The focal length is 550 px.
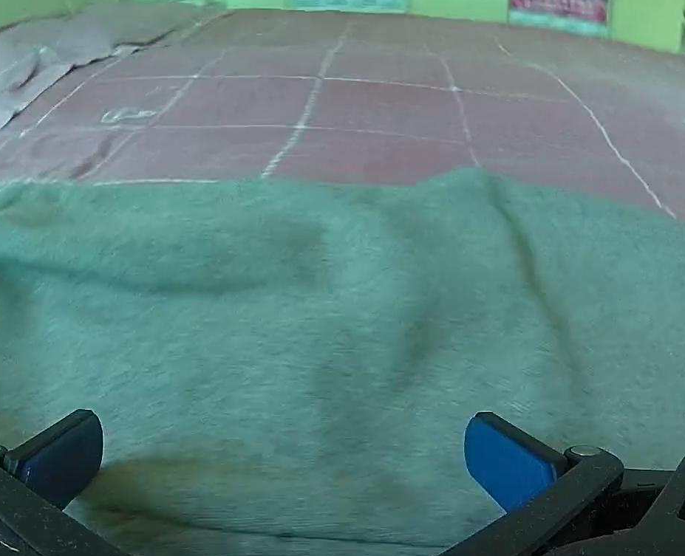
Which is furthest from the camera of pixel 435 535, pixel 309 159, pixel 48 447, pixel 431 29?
pixel 431 29

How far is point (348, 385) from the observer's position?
0.612ft

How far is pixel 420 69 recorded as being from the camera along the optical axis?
2.151ft

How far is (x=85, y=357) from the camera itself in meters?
0.190

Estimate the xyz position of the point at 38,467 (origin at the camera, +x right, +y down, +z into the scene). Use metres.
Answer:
(-0.061, 0.039, 0.095)

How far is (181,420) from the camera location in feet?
0.549

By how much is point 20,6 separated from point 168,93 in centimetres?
84.3

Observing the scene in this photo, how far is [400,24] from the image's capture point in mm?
1083

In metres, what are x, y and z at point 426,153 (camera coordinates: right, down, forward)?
(0.066, -0.097, 0.426)

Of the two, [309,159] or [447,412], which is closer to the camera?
[447,412]

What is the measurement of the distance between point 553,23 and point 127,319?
1.956 metres

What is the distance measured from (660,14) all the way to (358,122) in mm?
1855

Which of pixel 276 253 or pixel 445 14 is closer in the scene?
pixel 276 253

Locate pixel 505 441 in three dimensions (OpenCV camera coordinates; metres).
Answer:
(0.037, 0.037, 0.119)

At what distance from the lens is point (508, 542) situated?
0.070 metres

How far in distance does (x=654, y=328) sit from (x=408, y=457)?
0.144 metres

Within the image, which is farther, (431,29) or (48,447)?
(431,29)

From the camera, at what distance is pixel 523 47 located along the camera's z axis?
914 millimetres

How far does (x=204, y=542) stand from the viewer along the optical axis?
0.428 feet

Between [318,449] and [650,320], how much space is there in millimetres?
170

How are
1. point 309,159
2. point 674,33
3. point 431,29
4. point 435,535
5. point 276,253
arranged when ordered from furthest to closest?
point 674,33 > point 431,29 > point 309,159 > point 276,253 > point 435,535

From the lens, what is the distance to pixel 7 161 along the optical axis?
42.0cm

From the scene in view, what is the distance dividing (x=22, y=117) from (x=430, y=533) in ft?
1.977
